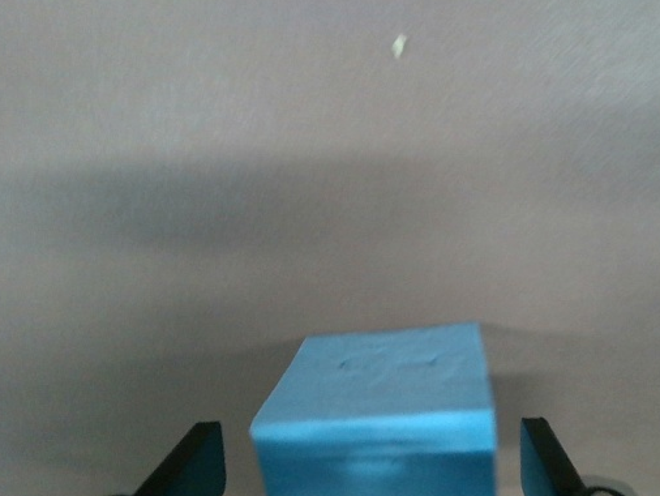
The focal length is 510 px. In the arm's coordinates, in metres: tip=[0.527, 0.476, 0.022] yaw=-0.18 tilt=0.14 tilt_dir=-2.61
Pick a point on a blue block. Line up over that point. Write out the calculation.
Blue block: at (372, 432)
Spot straight below the gripper: (373, 430)
Offset right in the picture ≈ 0.006 m
Offset up in the picture ≈ 0.021 m
Picture right, in the arm's axes = (cos(yaw), sin(yaw)) = (cos(-0.18), sin(-0.18)) = (0.984, -0.179)
Picture up, in the arm's axes = (-sin(yaw), cos(yaw)) = (0.179, 0.984)
Move = offset right × picture right + offset up × picture up = 0.006 × (0.984, -0.179) + 0.021 × (0.179, 0.984) = (0.010, 0.020) m
Goal = tip + move = (0.527, 0.476) + (0.010, 0.020) = (0.537, 0.496) m
Length of the move = √(0.010² + 0.020²) = 0.022 m
Lined up before moving (within 0.02 m)? 0.022 ≥ 0.02, so no
